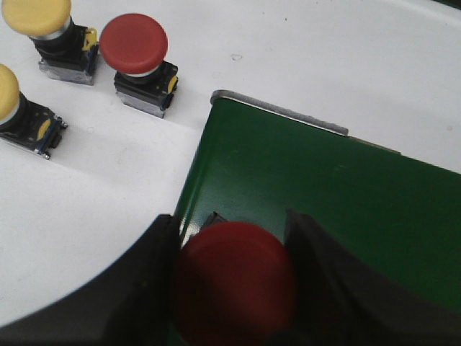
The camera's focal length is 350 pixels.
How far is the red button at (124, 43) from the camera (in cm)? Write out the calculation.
Real size ≈ 3.7 cm
Edge pixels: (100, 43), (167, 43)
Apparent size = 167 - 100 = 67 px
Distance = focal length * real size / apparent size = 350 * 3.7 / 67 = 19.3 cm
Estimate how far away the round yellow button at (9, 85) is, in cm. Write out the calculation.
Real size ≈ 2.5 cm
Edge pixels: (9, 69), (9, 115)
Apparent size = 115 - 69 = 46 px
Distance = focal length * real size / apparent size = 350 * 2.5 / 46 = 19.0 cm
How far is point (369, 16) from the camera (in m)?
0.310
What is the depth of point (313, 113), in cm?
28.2
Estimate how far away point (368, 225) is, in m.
0.191
